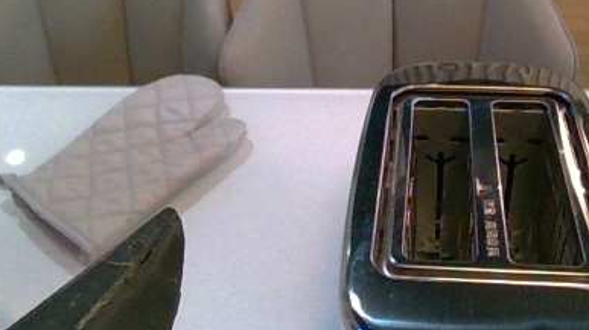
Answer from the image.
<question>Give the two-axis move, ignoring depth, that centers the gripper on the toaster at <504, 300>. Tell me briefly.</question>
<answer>4.7 cm to the right and 14.5 cm down, roughly.</answer>
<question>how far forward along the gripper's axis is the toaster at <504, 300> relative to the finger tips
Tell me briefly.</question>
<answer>11.4 cm from the fingertips.</answer>
